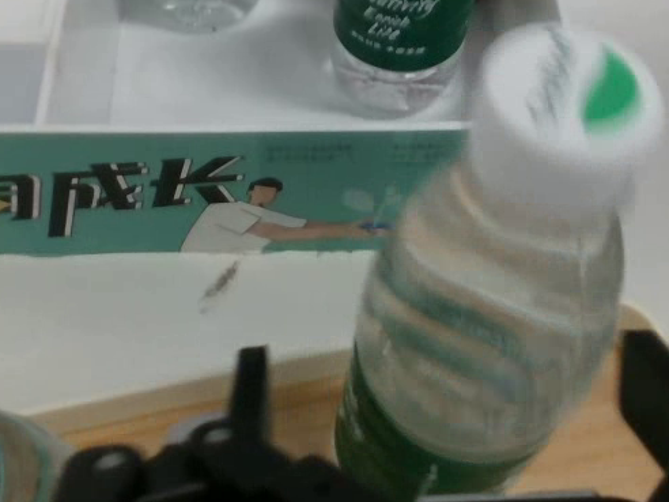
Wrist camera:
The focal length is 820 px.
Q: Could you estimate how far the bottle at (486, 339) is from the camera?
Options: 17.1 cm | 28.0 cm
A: 17.1 cm
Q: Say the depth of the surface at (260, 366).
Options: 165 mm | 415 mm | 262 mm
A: 165 mm
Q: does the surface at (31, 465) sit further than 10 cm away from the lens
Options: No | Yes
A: Yes
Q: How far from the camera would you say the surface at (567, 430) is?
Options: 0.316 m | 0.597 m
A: 0.316 m
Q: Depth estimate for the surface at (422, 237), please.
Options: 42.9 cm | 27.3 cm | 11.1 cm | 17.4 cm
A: 17.4 cm
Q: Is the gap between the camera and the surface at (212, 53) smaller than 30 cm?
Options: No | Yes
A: No
